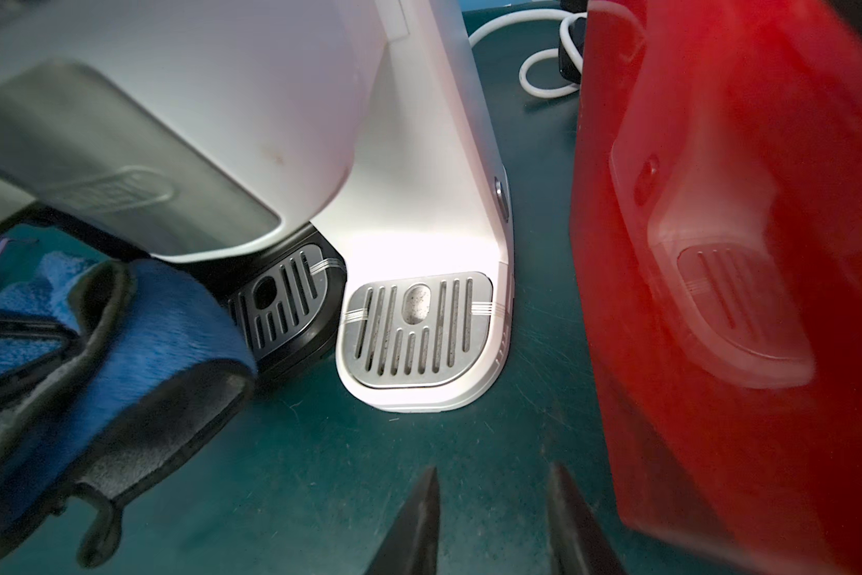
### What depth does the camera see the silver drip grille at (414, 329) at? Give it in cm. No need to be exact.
roughly 23 cm

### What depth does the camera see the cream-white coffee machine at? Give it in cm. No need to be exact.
roughly 8 cm

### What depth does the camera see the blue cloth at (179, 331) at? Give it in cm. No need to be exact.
roughly 15 cm

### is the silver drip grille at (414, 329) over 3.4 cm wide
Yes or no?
yes

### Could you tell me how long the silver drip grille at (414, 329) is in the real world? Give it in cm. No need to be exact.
roughly 10 cm

